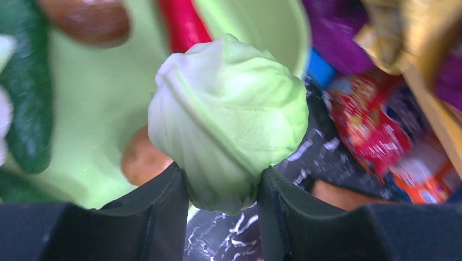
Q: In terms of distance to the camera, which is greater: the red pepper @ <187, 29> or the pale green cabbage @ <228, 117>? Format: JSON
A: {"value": "red pepper"}
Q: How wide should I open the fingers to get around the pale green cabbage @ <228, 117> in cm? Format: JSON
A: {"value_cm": 7.0}
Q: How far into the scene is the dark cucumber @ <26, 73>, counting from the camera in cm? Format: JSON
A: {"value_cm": 18.6}
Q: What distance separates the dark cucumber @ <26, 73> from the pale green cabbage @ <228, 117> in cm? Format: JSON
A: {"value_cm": 18.7}
